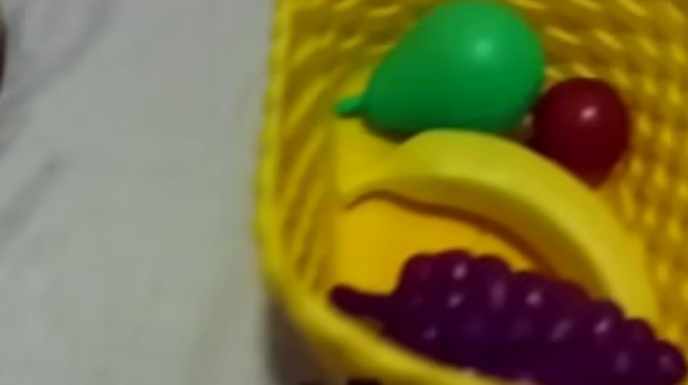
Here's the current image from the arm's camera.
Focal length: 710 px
The camera is separated from the small red fruit located at (x=581, y=124) by 29.3 centimetres.
Ranking the surface at (x=239, y=183) and the surface at (x=681, y=322) by depth, the farther comes out as the surface at (x=239, y=183).
The camera's distance to the banana located at (x=500, y=192) comes out to 27.9 centimetres.
Measured point to point, the green pear located at (x=455, y=70) and the banana located at (x=500, y=192) are 5.3 centimetres apart.
In this image, the depth of the surface at (x=163, y=194) is roughly 30.0 centimetres.
In camera coordinates, the green pear located at (x=455, y=70) has a depth of 28.5 centimetres.
